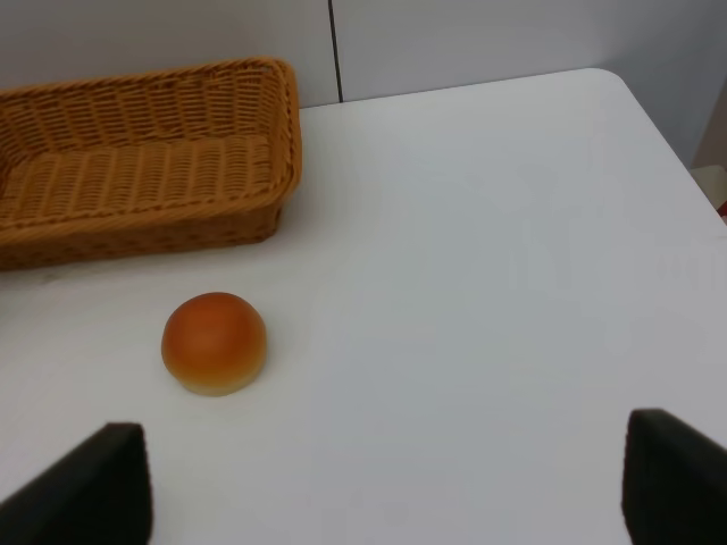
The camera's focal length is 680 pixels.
For this image, determine the depth of the peach-like fruit seen at (x=214, y=342). Answer in a sentence.
=> Its depth is about 42.2 cm.
Tell me how far it is between the peach-like fruit seen at (x=214, y=342) and the spot at (x=43, y=407). Tell me briefly.
=> Around 13.0 cm.
Find the depth of the spot at (x=43, y=407). Answer in a sentence.
=> It's roughly 45.4 cm from the lens.
Work out how far the spot at (x=677, y=179) is from the spot at (x=508, y=303). Answer in a sentence.
=> I get 19.1 cm.
depth from camera for the spot at (x=551, y=252)
Tell me briefly.
=> 50.9 cm or so.
For this photo, is the spot at (x=592, y=309) or the spot at (x=677, y=179) closer to the camera? Answer in a sentence.
=> I'd say the spot at (x=592, y=309).
please estimate depth for the spot at (x=325, y=309)
Answer in a sentence.
=> I'd estimate 49.0 cm.
What's the range from the camera to the spot at (x=485, y=424)? Tell me briefly.
=> Depth: 41.7 cm.
